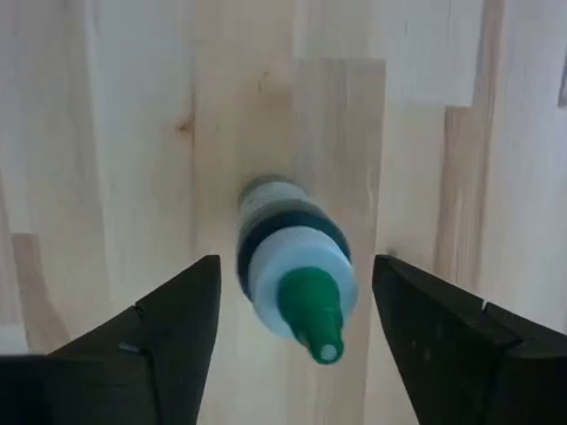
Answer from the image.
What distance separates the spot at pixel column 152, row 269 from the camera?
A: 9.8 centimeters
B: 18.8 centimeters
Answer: B
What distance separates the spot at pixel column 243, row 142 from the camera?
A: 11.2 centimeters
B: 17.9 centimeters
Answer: B
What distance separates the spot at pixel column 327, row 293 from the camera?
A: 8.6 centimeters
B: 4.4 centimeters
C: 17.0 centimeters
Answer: A
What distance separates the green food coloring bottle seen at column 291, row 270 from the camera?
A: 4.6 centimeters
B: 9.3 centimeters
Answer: B
